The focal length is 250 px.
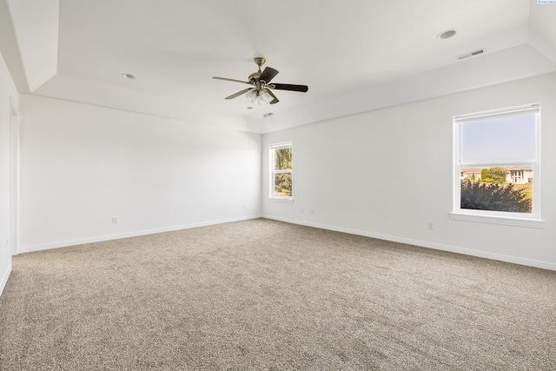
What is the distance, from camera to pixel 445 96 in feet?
13.1

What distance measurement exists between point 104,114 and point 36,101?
35.8 inches

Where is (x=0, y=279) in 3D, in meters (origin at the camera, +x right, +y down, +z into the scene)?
(-2.80, 0.95, 2.53)

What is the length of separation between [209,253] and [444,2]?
4.10m

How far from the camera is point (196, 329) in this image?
6.24 feet

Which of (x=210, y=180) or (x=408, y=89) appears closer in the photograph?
(x=408, y=89)

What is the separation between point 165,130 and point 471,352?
5733 mm

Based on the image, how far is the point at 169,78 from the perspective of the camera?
4.13m

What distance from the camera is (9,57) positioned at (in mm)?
2688

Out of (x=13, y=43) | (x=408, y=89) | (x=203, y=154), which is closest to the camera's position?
(x=13, y=43)

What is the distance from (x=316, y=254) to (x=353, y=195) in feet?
6.31

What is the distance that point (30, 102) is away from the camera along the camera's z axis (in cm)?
395

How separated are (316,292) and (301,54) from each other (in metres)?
2.94

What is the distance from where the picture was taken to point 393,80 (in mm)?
4219

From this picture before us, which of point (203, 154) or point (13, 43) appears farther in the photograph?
point (203, 154)

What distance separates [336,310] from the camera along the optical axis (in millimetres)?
2188

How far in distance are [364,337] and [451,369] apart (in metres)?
0.52

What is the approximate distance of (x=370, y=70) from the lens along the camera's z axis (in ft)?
12.6

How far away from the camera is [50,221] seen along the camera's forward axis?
4.10 metres

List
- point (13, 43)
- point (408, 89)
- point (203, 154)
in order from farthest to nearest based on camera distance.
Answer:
point (203, 154)
point (408, 89)
point (13, 43)

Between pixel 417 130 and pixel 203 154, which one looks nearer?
pixel 417 130

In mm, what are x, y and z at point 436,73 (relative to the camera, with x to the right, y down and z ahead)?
(2405, -1700, 3807)

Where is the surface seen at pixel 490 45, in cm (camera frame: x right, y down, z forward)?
(261, -172, 309)
